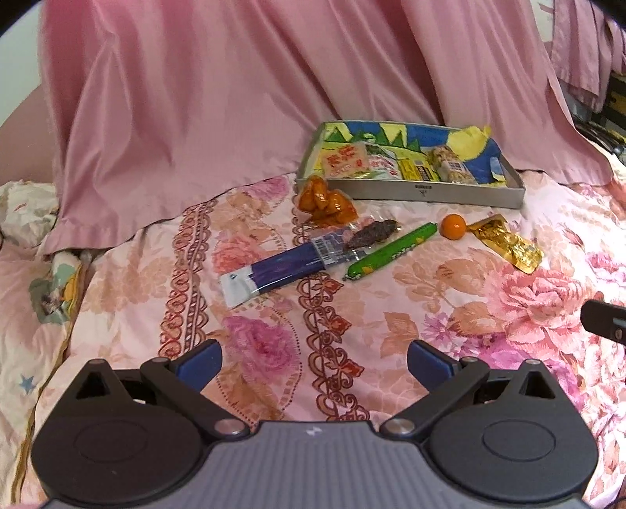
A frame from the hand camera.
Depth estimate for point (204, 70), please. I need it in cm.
44.4
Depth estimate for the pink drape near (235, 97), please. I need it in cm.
50.1
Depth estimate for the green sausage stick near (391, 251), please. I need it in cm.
32.8
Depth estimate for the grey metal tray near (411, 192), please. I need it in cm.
39.0
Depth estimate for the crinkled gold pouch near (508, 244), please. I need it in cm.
31.4
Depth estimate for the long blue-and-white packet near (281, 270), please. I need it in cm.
32.6
